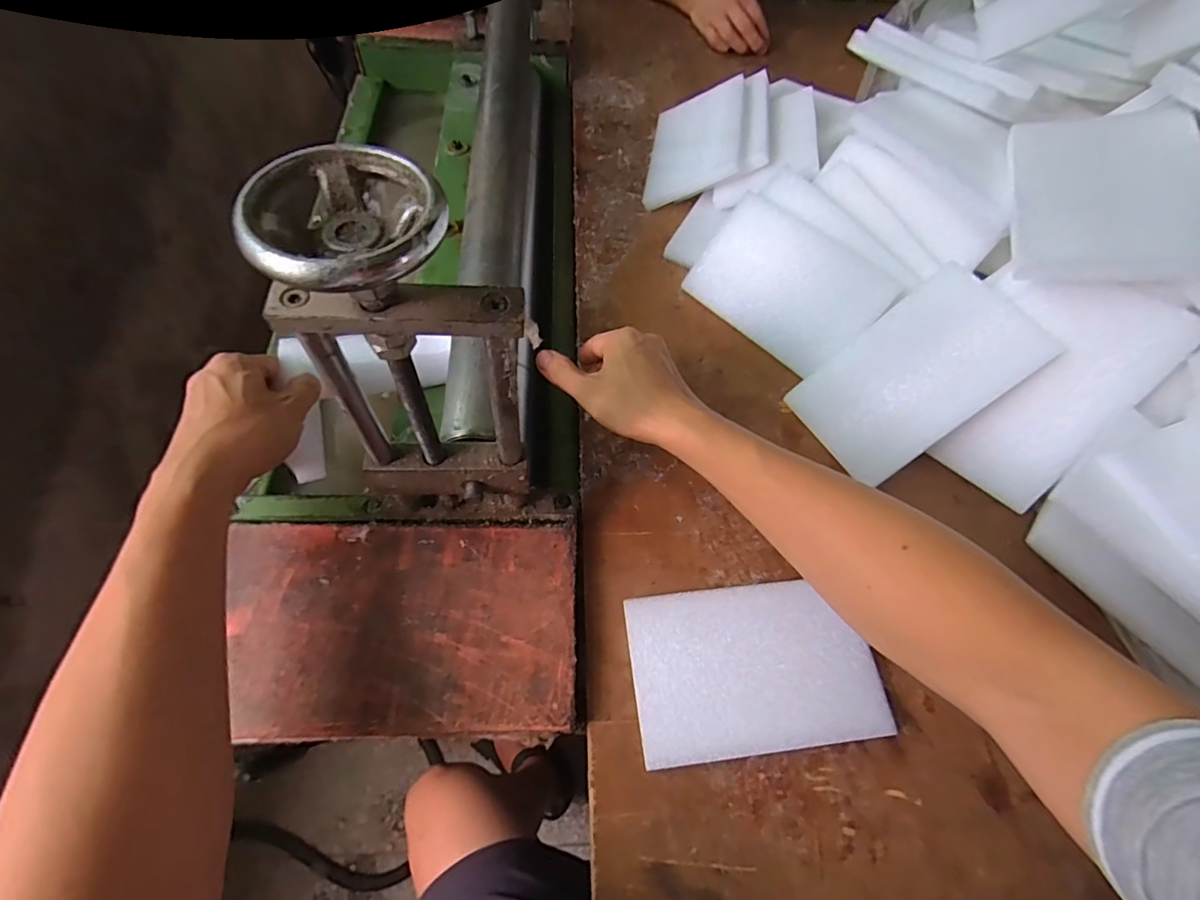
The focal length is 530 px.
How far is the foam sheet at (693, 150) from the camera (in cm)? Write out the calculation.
Edge pixels: (742, 75), (647, 209)
Physical span: about 19.2 cm
Span in the image = sqrt((742 - 647)^2 + (209 - 75)^2) = 164 px
Distance = focal length * physical span / span in the image = 530 * 19.2 / 164 = 62.0 cm
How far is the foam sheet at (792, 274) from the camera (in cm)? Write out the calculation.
Edge pixels: (717, 232), (859, 334)
Physical span: about 16.6 cm
Span in the image = sqrt((859 - 717)^2 + (334 - 232)^2) = 175 px
Distance = focal length * physical span / span in the image = 530 * 16.6 / 175 = 50.3 cm
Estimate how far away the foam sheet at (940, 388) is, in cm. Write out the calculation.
Edge pixels: (824, 447), (1011, 301)
Physical span: about 19.9 cm
Span in the image = sqrt((1011 - 824)^2 + (447 - 301)^2) = 237 px
Distance = focal length * physical span / span in the image = 530 * 19.9 / 237 = 44.5 cm
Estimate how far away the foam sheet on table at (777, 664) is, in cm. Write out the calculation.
Edge pixels: (633, 688), (872, 654)
Physical span: about 17.3 cm
Span in the image = sqrt((872 - 633)^2 + (688 - 654)^2) = 241 px
Distance = focal length * physical span / span in the image = 530 * 17.3 / 241 = 38.0 cm
